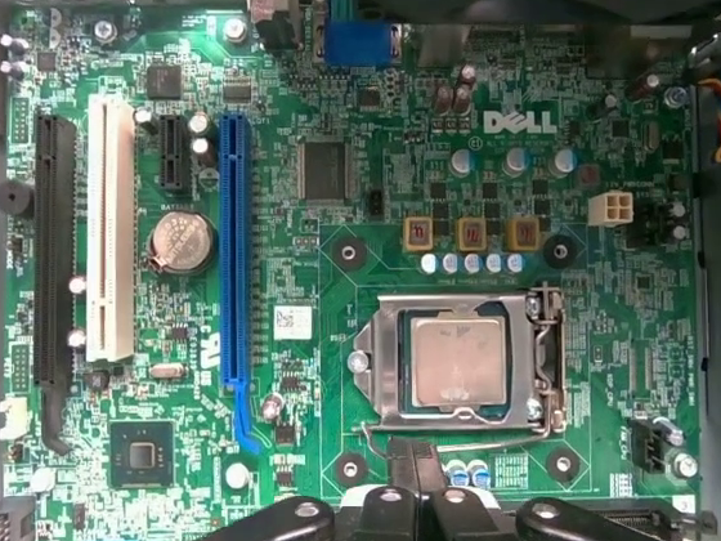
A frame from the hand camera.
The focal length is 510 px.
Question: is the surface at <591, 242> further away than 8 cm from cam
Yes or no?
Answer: Yes

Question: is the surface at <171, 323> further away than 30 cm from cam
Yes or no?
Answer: No

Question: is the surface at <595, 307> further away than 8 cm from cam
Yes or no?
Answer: Yes

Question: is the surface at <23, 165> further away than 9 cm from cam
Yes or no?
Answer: Yes

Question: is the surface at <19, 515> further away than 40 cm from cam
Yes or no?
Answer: No

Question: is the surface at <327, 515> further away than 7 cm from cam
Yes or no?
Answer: Yes

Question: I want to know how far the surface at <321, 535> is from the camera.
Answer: From the lens, the surface at <321, 535> is about 9.4 cm away.

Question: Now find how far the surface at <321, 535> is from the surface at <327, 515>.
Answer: The estimated distance from the surface at <321, 535> to the surface at <327, 515> is 0.4 cm.

